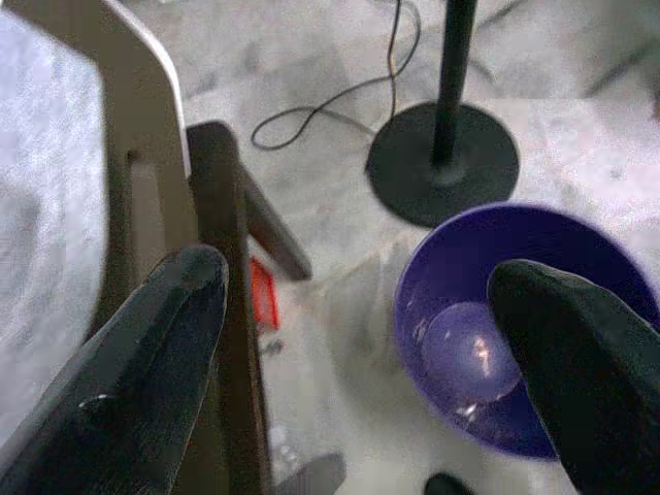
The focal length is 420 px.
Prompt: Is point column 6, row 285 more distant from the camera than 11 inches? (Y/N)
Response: N.

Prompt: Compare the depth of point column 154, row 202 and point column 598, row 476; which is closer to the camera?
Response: Of point column 154, row 202 and point column 598, row 476, the lower depth value goes to point column 598, row 476.

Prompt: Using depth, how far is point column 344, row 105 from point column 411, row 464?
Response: Point column 344, row 105 and point column 411, row 464 sit about 28.0 inches from each other.

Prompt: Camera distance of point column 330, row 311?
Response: The camera depth at point column 330, row 311 is 30.7 inches.

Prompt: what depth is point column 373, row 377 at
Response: Looking through the camera, point column 373, row 377 is about 28.8 inches away.

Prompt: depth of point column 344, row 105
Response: The camera is separated from point column 344, row 105 by 36.2 inches.

